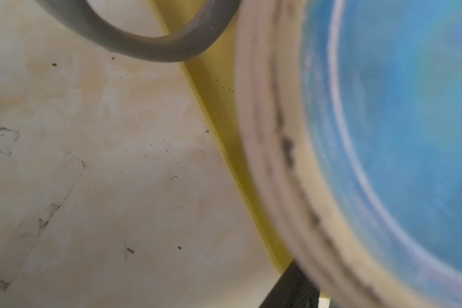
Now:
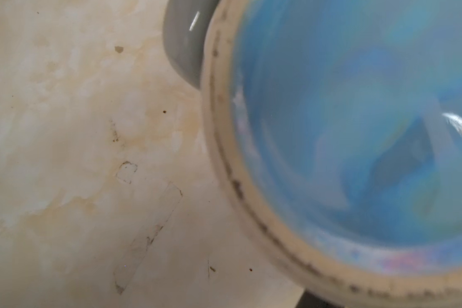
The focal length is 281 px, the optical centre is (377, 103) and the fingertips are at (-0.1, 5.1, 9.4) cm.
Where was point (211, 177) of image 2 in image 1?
[125, 144]
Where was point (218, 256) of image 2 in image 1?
[138, 236]
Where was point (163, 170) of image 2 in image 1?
[57, 136]
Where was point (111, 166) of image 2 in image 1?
out of view
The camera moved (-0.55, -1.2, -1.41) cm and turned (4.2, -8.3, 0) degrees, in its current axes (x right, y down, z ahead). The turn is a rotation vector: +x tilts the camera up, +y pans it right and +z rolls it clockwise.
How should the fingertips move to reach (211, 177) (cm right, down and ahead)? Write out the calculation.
In image 1: (125, 144)
Lens distortion: small
Corrected for the turn = (125, 144) rotated by (-4.2, 8.3, 0) degrees = (188, 160)
Parallax in x = 188 - 211 = -23 px
Pixels from centre = 188 - 377 = -189 px
Depth = (focal length · move right - pixels from centre · move ahead) / parallax = (281 · (-0.55) - (-189) · (-1.41)) / (-23) = (-154.55 - 266.49) / (-23) = -421.04 / (-23) = 18.3 cm
Right of the camera ≈ -10.9 cm
Down from the camera ≈ 4.5 cm
From the fingertips = (right, down, depth) - fingertips = (-10.9, 4.5, 18.3) - (-0.1, 5.1, 9.4) = (-10.8, -0.6, 8.9) cm
If I closed now, would that point be between the fingertips? no
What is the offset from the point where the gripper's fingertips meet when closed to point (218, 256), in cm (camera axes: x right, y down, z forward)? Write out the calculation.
In image 1: (138, 236)
Lens distortion: small
Corrected for the turn = (138, 236) rotated by (-4.2, 8.3, 0) degrees = (194, 247)
Parallax in x = 194 - 218 = -24 px
Pixels from centre = 194 - 377 = -183 px
Depth = (focal length · move right - pixels from centre · move ahead) / parallax = (281 · (-0.55) - (-183) · (-1.41)) / (-24) = (-154.55 - 258.03) / (-24) = -412.58 / (-24) = 17.2 cm
Right of the camera ≈ -9.8 cm
Down from the camera ≈ 8.8 cm
From the fingertips = (right, down, depth) - fingertips = (-9.8, 8.8, 17.2) - (-0.1, 5.1, 9.4) = (-9.7, 3.7, 7.8) cm
If I closed now, would that point be between the fingertips? no
